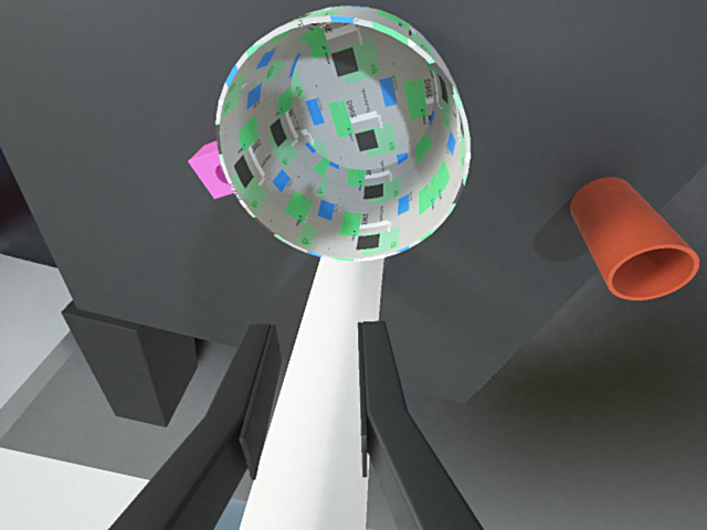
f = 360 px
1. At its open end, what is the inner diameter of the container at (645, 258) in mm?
approx. 57 mm
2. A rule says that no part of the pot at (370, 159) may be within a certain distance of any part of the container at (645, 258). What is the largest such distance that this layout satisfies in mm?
approx. 155 mm
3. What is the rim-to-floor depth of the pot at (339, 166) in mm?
approx. 130 mm
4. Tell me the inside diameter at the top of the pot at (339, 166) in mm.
approx. 170 mm
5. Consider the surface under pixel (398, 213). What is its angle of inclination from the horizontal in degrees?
approx. 86 degrees
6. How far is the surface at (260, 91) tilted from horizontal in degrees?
approx. 83 degrees
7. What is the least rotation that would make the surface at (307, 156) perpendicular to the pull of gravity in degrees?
approx. 75 degrees
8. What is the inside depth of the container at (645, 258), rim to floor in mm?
approx. 106 mm
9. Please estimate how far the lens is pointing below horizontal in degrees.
approx. 47 degrees
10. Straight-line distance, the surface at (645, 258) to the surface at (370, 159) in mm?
approx. 283 mm
